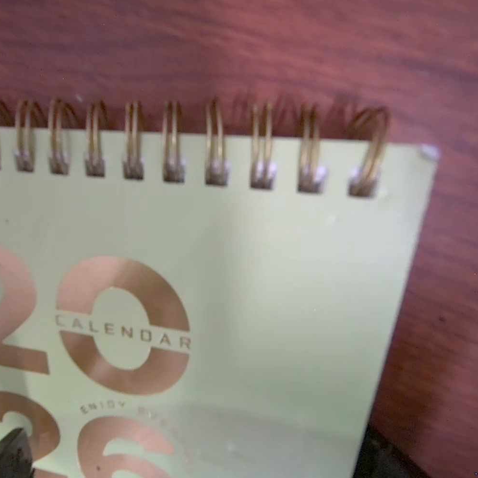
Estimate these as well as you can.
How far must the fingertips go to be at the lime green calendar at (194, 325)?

About 40 mm.

